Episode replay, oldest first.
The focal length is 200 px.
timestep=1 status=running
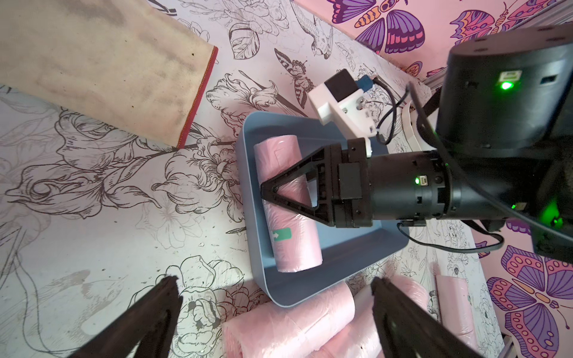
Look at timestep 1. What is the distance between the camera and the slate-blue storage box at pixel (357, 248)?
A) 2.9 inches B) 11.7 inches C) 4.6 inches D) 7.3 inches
B) 11.7 inches
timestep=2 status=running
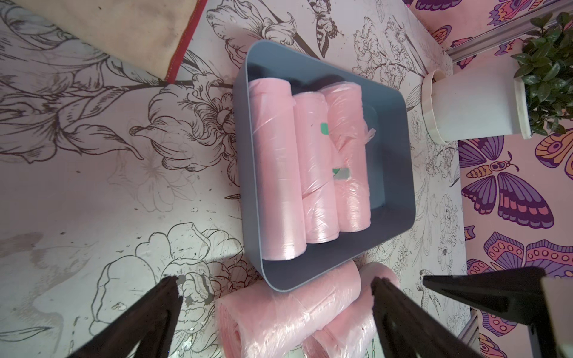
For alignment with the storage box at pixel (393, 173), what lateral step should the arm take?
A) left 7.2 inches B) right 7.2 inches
B) right 7.2 inches
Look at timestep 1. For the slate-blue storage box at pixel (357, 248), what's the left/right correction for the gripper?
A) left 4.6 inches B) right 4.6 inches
B) right 4.6 inches
